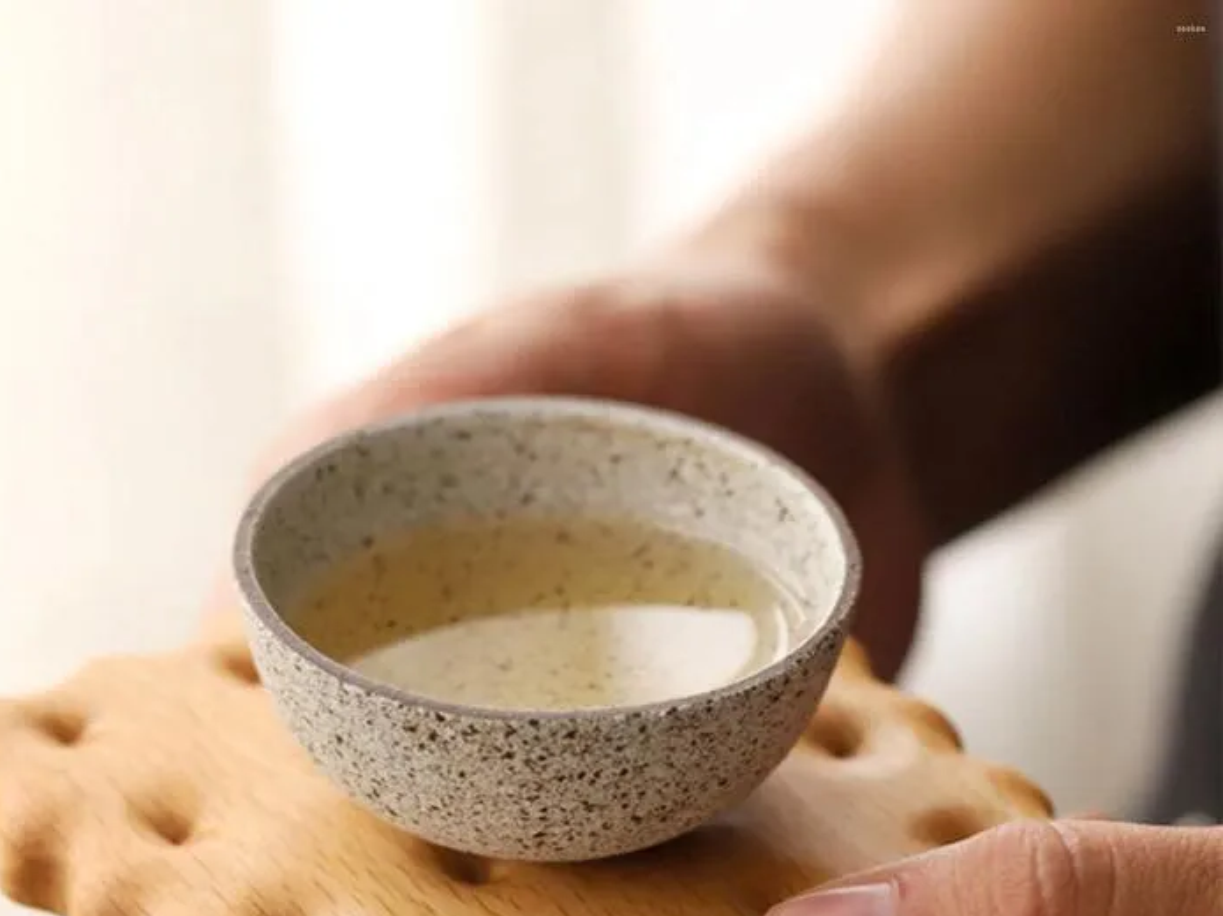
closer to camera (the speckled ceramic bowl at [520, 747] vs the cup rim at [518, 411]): speckled ceramic bowl
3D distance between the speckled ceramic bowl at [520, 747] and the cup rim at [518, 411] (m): 0.07
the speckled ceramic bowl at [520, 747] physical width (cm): 7
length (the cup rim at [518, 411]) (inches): 3
